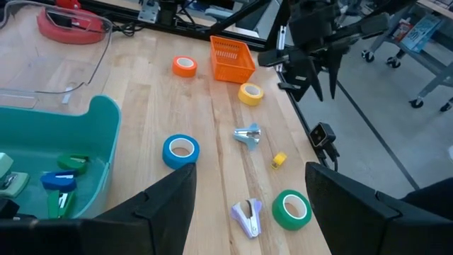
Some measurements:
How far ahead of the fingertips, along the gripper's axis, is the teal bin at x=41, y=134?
For the fingertips to be even with the teal bin at x=41, y=134, the arm must advance 19.8 centimetres.
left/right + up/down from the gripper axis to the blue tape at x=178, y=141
The in-plane displacement from the gripper axis to the blue tape at x=178, y=141 amounts to 9.8 centimetres left and 10.0 centimetres down.
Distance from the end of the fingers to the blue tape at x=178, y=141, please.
The separation between the fingertips and the blue tape at x=178, y=141 measures 30.5 centimetres.
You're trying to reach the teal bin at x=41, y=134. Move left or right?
From the hand's current position, the teal bin at x=41, y=134 is to the left.
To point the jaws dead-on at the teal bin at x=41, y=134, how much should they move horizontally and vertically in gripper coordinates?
To center the teal bin at x=41, y=134 on the tool axis, the gripper moves 27.2 centimetres left and 6.0 centimetres down.
